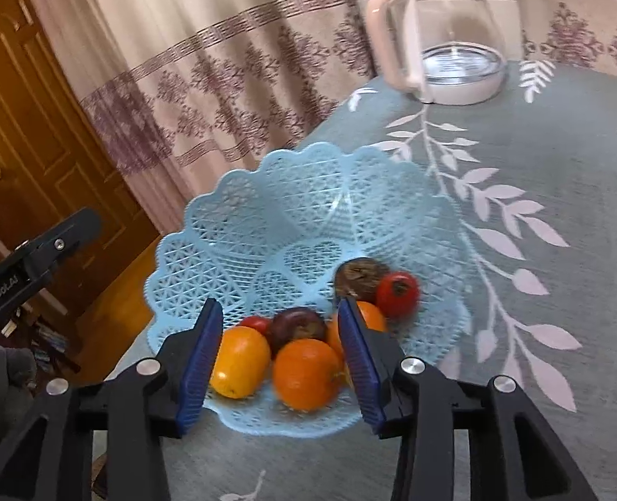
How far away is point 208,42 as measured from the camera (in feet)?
2.044

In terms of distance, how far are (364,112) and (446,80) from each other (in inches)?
4.67

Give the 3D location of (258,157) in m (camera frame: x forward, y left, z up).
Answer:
(0.856, 0.137, 0.258)

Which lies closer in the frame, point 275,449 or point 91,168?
point 275,449

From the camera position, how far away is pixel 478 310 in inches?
7.37

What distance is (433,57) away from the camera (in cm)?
35.0

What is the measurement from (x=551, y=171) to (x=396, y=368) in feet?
0.886

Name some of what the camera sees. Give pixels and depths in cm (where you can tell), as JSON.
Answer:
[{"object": "bench", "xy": [594, 219]}, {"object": "basket", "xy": [230, 214], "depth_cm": 26.4}]

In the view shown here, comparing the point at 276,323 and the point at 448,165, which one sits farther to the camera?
the point at 448,165

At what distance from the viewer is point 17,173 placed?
3.433 feet

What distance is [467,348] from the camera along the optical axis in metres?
0.175

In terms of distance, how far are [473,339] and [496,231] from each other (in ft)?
0.300

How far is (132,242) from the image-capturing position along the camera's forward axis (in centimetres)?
166.7

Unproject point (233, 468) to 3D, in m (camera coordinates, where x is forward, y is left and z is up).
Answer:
(0.165, 0.044, -0.141)

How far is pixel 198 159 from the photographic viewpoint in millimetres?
1179

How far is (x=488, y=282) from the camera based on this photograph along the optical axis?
19.6 centimetres

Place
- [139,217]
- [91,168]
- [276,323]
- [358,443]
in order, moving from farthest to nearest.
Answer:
[139,217], [91,168], [276,323], [358,443]

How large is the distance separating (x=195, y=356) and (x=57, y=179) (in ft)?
5.711
